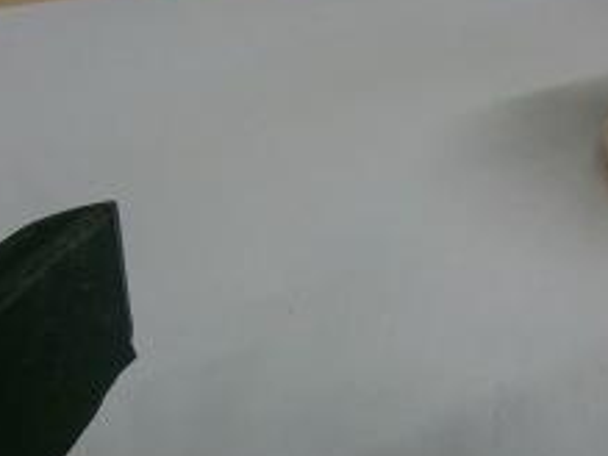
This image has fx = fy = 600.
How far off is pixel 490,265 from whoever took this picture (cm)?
~19.8 cm
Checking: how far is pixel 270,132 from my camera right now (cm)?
~25.9 cm
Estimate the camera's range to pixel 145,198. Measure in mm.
~233 mm
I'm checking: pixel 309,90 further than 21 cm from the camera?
yes
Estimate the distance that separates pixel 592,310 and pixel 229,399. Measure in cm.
~11.3 cm
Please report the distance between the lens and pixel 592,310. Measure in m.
~0.182 m
